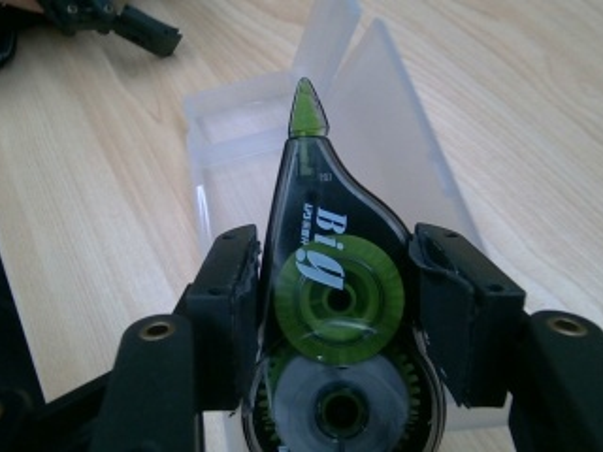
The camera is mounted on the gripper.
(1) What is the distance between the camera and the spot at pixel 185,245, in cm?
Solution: Approximately 23.5 centimeters.
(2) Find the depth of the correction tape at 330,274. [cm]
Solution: 8.9 centimeters from the camera.
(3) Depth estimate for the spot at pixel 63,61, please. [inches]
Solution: Roughly 12.0 inches from the viewpoint.
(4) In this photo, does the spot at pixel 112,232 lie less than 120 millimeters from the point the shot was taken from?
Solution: No
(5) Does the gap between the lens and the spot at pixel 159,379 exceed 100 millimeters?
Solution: No
